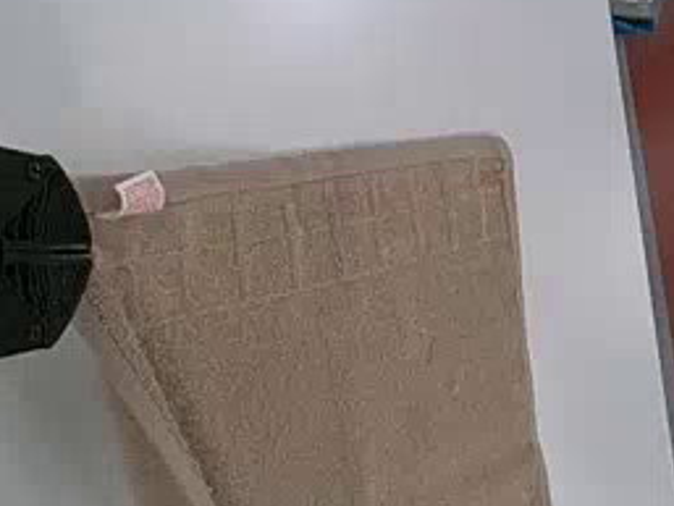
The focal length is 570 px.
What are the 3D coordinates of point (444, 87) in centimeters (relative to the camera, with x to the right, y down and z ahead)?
(6.9, -10.8, 38.0)

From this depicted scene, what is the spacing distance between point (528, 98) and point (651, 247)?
195.7cm

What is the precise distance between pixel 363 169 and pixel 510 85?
0.151 m

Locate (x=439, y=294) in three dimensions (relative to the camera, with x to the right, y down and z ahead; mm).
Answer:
(65, 27, 374)

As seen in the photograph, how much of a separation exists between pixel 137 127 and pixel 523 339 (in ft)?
0.996

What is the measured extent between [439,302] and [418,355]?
0.037 m

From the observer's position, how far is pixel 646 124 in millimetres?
2097

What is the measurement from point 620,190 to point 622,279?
74 millimetres

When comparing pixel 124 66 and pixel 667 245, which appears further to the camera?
pixel 667 245

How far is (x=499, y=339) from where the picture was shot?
16.08 inches

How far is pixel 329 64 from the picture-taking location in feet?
1.082

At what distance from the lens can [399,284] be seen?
35.4 cm

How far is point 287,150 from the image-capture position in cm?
31.4

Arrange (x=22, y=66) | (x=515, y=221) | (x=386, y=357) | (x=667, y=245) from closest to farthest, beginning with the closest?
(x=22, y=66)
(x=386, y=357)
(x=515, y=221)
(x=667, y=245)

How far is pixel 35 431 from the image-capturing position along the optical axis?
24.4 centimetres

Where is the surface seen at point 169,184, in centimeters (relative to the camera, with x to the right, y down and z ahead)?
(-8.1, -3.3, 26.8)

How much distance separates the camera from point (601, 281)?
1.574 ft

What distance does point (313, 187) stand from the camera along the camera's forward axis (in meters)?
0.316

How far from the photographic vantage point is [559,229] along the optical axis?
450mm

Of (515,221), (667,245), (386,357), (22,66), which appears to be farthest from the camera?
(667,245)

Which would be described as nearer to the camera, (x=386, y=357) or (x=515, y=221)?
(x=386, y=357)

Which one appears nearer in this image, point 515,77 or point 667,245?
point 515,77

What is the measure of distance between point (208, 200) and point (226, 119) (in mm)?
46
